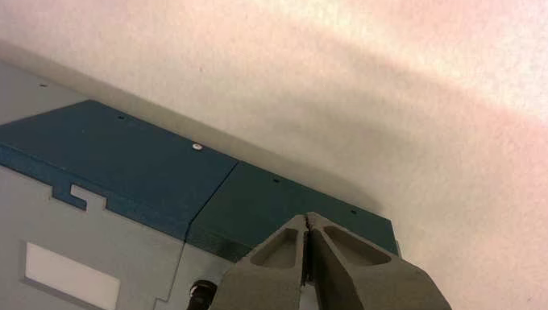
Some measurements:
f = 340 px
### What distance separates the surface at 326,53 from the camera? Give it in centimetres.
19.3 cm

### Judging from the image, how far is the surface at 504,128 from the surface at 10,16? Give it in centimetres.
30.7 cm

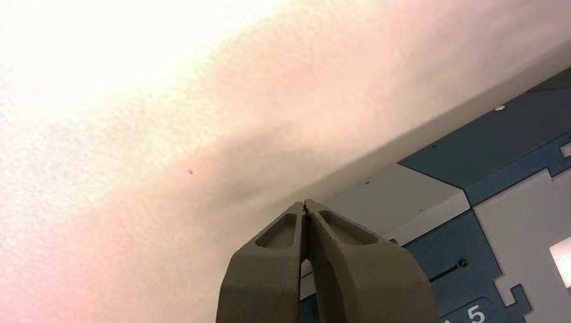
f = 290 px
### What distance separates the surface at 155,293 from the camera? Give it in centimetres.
22.6 cm

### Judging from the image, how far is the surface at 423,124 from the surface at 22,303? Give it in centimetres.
33.0 cm

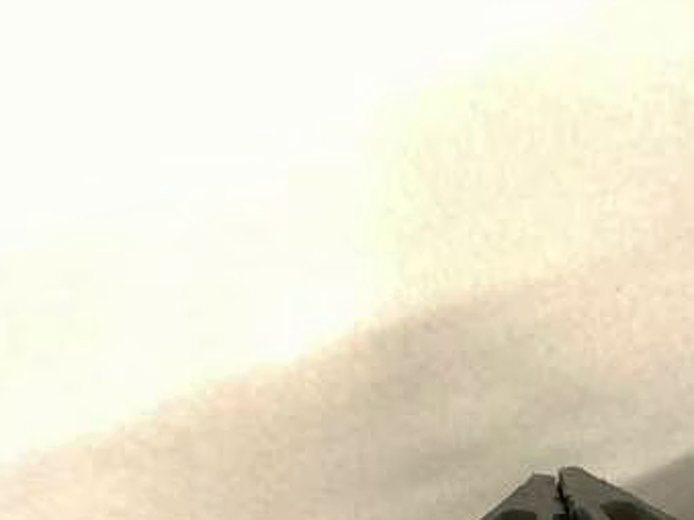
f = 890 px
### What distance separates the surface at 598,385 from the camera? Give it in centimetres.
25.2 cm

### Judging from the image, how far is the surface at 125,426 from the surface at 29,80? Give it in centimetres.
10.6 cm

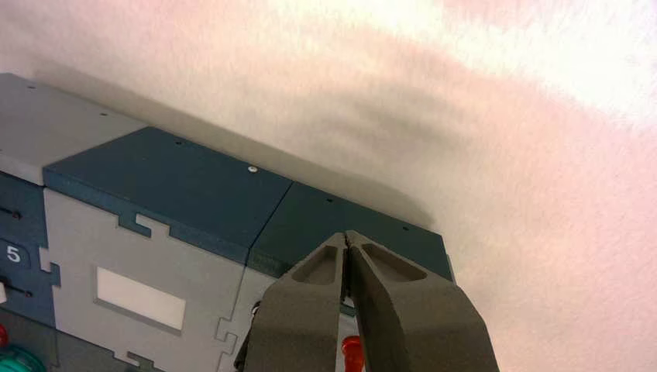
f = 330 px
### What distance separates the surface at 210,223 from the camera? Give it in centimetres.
15.1 cm

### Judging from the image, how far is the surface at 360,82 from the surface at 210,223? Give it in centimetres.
11.1 cm

